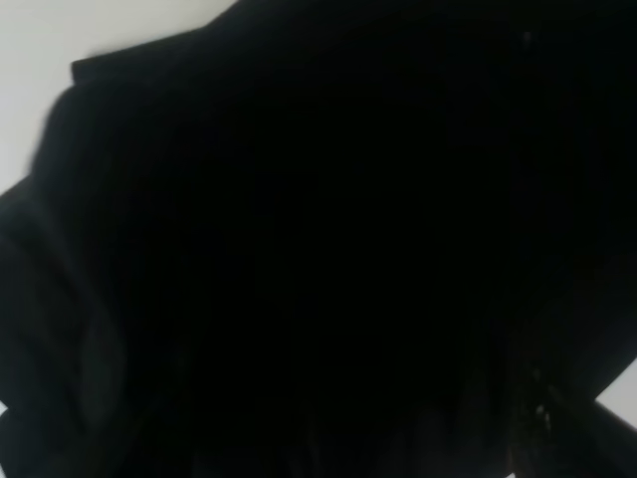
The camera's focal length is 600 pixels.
(1) What distance separates the spot at (325, 74) from the camera, in inches?
Solution: Roughly 7.3 inches.
(2) Please determine how far apart the spot at (360, 42) and the spot at (233, 45) are. (Unit: inches)
Solution: Roughly 1.5 inches.
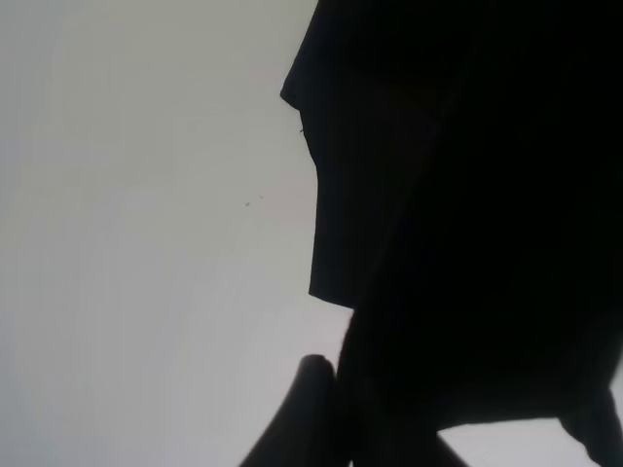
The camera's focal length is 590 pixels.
(3) What distance separates the spot at (348, 176) from the camera, in inches?
Solution: Roughly 10.3 inches.
(4) Please determine how far apart the spot at (58, 28) and the spot at (37, 422) are. (Unit: inches)
Solution: Roughly 12.9 inches.
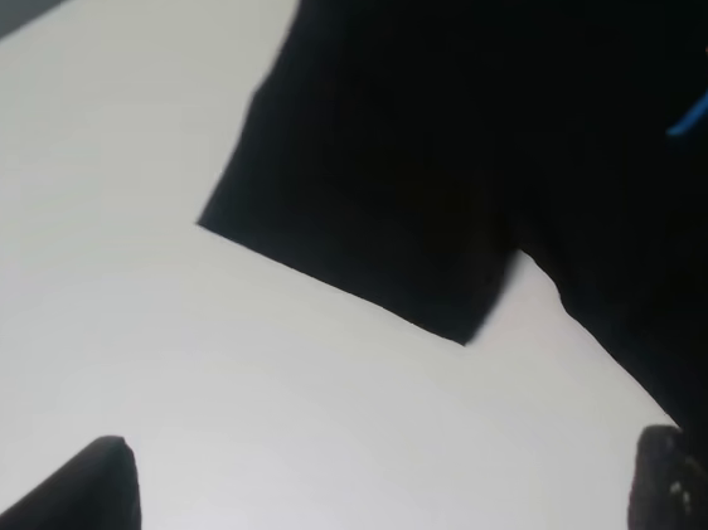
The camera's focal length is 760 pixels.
(5) What distance separates the spot at (258, 490) from the camera, in inches?
Solution: Roughly 16.6 inches.
(6) Please determine how far apart the spot at (129, 105) and the spot at (134, 275) are. (Unit: inches)
Solution: Roughly 4.5 inches.
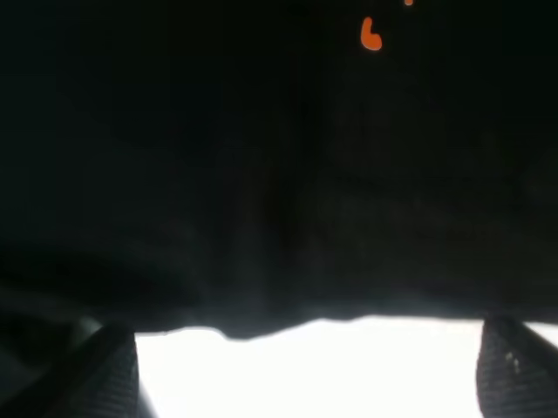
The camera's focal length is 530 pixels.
(7) What distance separates the spot at (411, 343) from the camera, in inches?
Solution: Roughly 7.2 inches.
(8) Please determine how far apart the spot at (452, 371) and the spot at (416, 324) are. (Unit: inches)
Solution: Roughly 0.9 inches.
